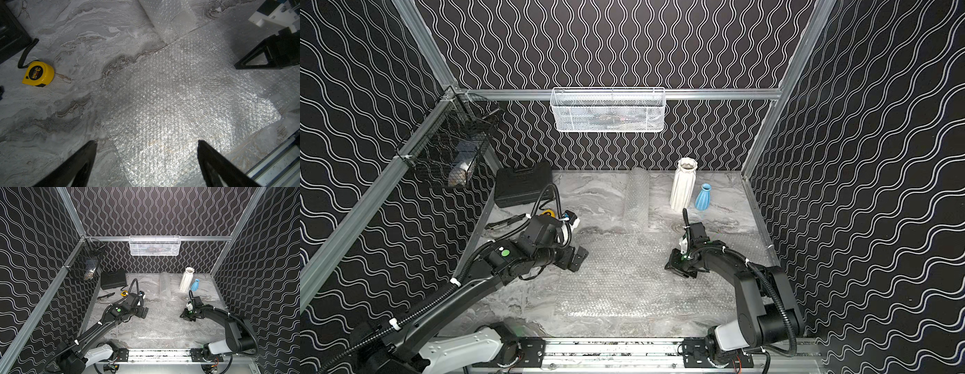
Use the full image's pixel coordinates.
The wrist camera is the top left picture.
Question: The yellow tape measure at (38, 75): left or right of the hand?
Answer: left

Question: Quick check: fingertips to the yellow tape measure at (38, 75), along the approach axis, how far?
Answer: 0.179 m

